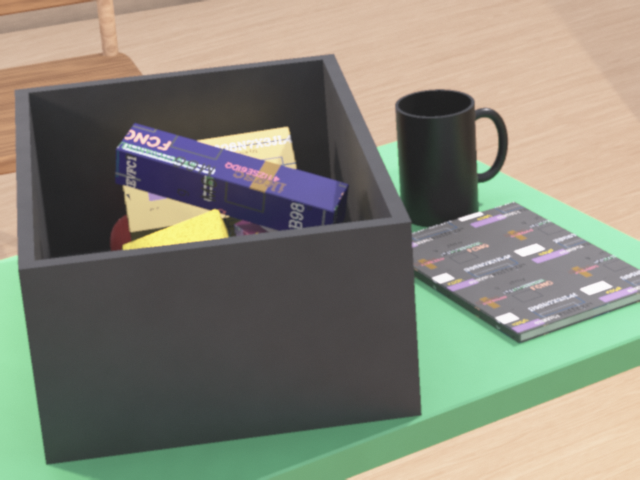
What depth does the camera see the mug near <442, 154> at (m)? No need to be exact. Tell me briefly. 1.9m or so.
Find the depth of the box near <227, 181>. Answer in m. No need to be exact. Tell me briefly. Roughly 1.7m from the viewpoint.
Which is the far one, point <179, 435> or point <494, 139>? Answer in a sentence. The farther one is point <494, 139>.
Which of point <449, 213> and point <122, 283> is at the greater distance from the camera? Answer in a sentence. It would be point <449, 213>.
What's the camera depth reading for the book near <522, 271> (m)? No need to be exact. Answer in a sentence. The depth is 1.8m.
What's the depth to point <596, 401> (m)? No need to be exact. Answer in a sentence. It's 3.3m away.
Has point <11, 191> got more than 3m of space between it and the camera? yep
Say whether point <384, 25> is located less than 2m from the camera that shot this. nope
